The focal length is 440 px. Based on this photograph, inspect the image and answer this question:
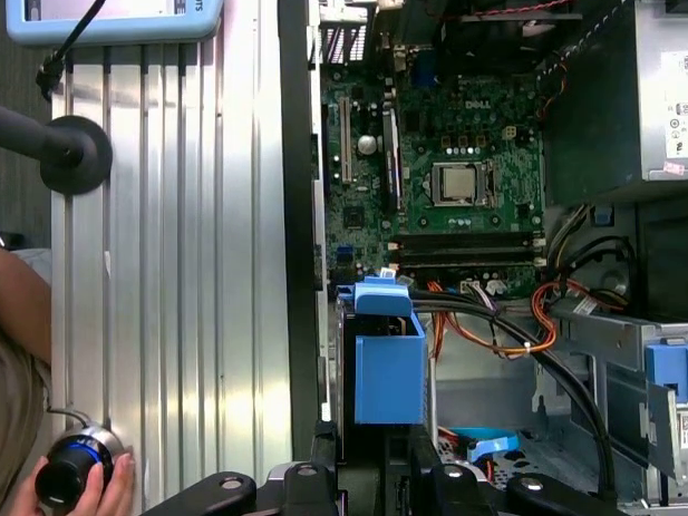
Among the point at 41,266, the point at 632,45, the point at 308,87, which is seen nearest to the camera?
the point at 308,87

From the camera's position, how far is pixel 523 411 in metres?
0.466

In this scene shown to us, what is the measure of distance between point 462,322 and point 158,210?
1.108 feet

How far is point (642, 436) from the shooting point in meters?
0.308

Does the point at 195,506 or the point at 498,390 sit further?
the point at 498,390

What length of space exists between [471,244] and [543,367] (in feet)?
0.451

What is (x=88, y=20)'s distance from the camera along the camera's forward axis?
371mm

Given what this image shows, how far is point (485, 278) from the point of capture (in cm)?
44.2

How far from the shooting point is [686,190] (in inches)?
13.98

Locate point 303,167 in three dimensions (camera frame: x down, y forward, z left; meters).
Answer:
(-0.060, 0.296, 0.027)

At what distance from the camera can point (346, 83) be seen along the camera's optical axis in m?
0.456

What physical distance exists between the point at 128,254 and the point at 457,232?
0.346 metres

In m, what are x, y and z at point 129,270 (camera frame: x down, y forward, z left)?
(0.013, 0.466, 0.227)

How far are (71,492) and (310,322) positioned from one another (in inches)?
12.53

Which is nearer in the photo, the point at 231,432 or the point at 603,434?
the point at 603,434

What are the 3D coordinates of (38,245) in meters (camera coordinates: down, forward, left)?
(-0.036, 1.294, 0.900)

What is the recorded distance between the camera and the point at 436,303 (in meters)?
0.384

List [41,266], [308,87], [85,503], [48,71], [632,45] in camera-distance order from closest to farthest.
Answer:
[308,87]
[632,45]
[85,503]
[48,71]
[41,266]

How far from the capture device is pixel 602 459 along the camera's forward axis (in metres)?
0.331

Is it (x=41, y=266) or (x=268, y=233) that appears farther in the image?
(x=41, y=266)

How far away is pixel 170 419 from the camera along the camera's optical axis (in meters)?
0.463

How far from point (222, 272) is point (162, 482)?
9.16 inches
